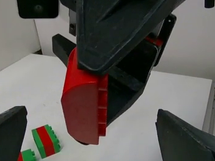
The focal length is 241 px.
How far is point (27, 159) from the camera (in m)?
0.45
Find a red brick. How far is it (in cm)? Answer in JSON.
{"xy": [84, 103], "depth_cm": 12.1}
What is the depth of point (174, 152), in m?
0.12
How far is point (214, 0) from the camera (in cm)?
24.1
